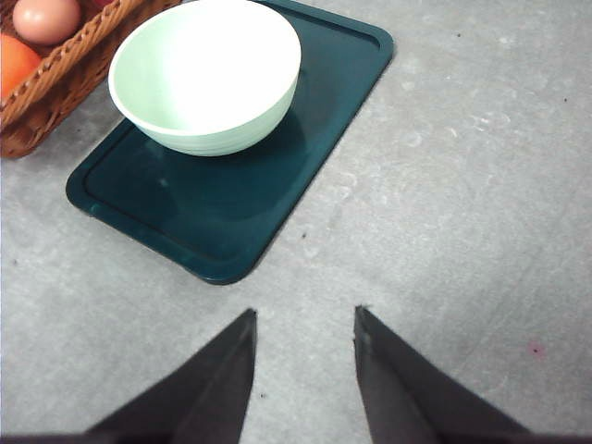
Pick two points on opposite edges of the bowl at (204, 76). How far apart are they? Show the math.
Real size ≈ 12.7 cm
Edges: (108, 77), (297, 77)
Size in the image = 297 − 108 = 189 px
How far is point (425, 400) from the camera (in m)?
0.075
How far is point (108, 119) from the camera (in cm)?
35.6
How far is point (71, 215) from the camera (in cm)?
31.2
